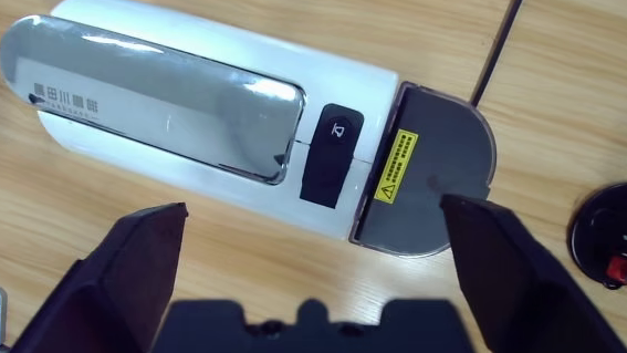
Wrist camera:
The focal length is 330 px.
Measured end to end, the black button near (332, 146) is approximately 48 mm.
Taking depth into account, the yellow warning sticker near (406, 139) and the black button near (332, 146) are 69 mm apart.
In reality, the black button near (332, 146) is 21 mm wide.
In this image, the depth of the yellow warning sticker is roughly 202 mm.
